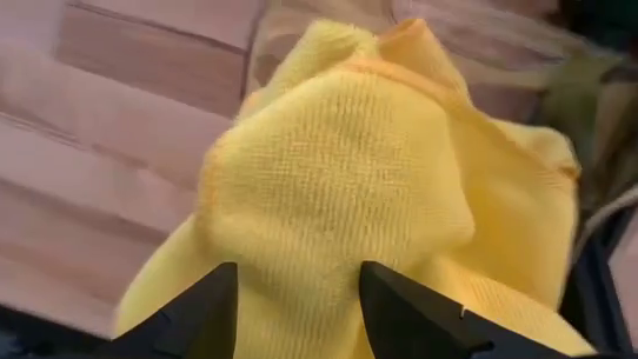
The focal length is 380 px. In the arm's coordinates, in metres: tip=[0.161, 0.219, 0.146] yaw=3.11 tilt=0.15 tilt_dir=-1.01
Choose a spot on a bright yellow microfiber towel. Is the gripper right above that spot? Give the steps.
Bright yellow microfiber towel: at (364, 171)
Going straight down, the gripper lands at: (305, 269)
Error right in the image ~ 0.017 m
Error up in the image ~ 0.029 m
Image right, in the arm's axes = (cos(yaw), sin(yaw)) = (cos(3.11), sin(3.11)) = (-1.000, 0.032)
Image up, in the arm's axes = (-sin(yaw), cos(yaw)) = (-0.032, -1.000)
Move = error right * image right + error up * image up = 0.017 * (-1.000, 0.032) + 0.029 * (-0.032, -1.000) = (-0.018, -0.028) m
Target = tip + move = (0.161, 0.219) + (-0.018, -0.028) = (0.143, 0.191) m
Length of the move = sqrt((-0.018)**2 + (-0.028)**2) = 0.033 m
Lined up (within 0.02 m)? 0.033 >= 0.02, so no
